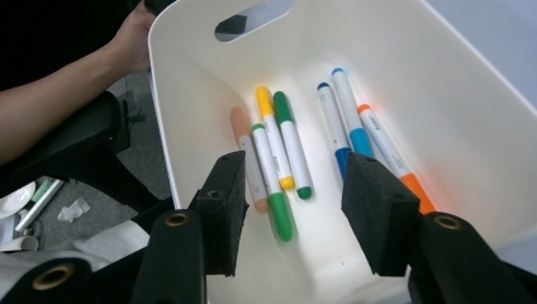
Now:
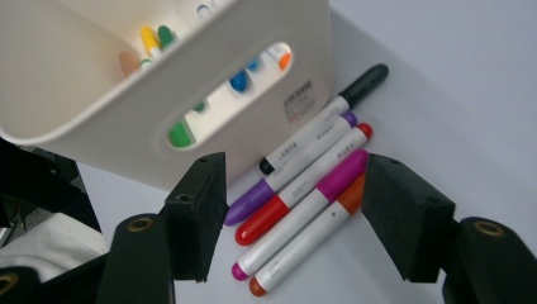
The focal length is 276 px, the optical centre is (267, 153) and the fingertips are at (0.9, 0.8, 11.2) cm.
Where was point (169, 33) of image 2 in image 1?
[285, 102]
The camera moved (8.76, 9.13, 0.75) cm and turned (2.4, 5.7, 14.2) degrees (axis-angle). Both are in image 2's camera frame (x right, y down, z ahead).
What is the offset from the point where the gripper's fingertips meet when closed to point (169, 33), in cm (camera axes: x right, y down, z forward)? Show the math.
Match in image 1: (285, 102)
Lens distortion: small
Corrected for the turn = (285, 102) rotated by (-2.4, -5.7, -14.2) degrees = (246, 114)
Shift in y = 114 − 33 = 81 px
Pixels from centre = 114 − 153 = -39 px
Depth = (focal length × move down − pixels from centre × move ahead) ÷ shift = (276 × 9.13 − (-39) × 0.75) ÷ 81 = (2519.88 − (-29.25)) ÷ 81 = 2549.13 ÷ 81 = 31.5 cm
Right of the camera ≈ -11.4 cm
Down from the camera ≈ -13.8 cm
Offset = (right, down, depth) − fingertips = (-11.4, -13.8, 31.5) − (0.9, 0.8, 11.2) = (-12.3, -14.6, 20.3) cm
Between the fingers? no
